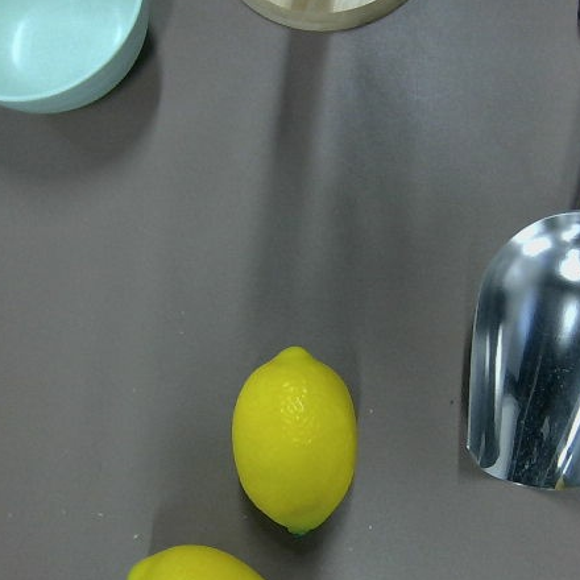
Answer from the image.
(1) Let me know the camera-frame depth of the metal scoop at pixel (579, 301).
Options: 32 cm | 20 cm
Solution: 32 cm
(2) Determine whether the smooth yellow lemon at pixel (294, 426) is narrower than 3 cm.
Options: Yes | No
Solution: No
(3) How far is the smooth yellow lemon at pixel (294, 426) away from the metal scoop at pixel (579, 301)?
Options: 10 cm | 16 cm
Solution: 16 cm
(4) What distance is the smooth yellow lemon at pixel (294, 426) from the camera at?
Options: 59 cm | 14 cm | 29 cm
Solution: 29 cm
